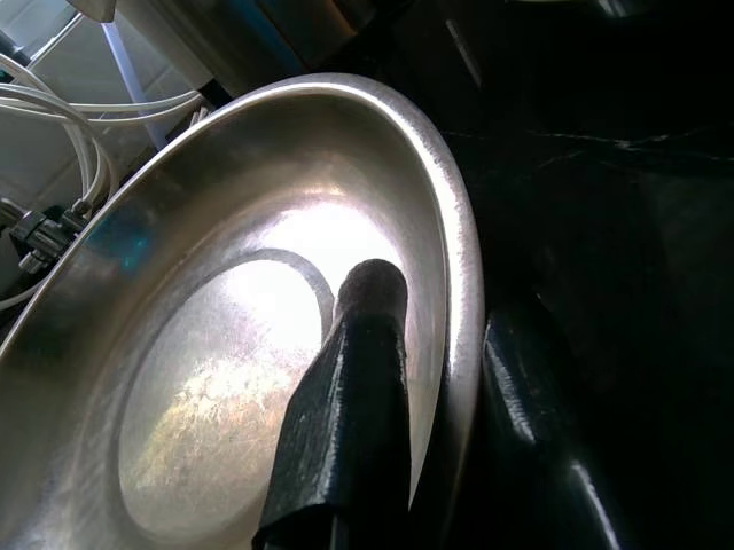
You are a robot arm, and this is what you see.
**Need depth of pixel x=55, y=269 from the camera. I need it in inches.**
7.7

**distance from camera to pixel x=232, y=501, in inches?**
4.8

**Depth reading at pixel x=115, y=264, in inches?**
7.9

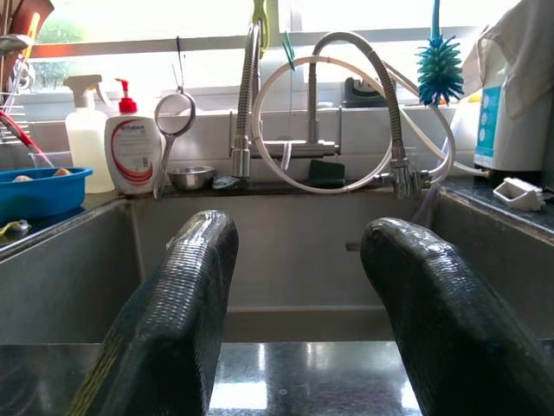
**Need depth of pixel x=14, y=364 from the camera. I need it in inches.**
6.8

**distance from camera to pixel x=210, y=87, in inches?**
26.6

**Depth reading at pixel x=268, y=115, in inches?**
24.4

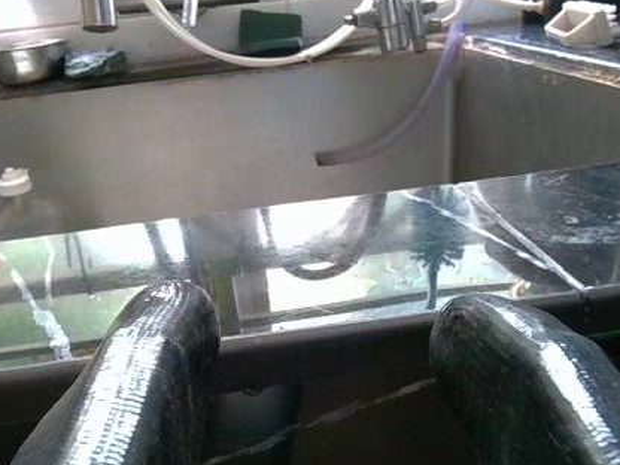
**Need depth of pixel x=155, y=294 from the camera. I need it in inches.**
3.8

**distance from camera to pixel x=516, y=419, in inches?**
2.9

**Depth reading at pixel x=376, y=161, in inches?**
24.8

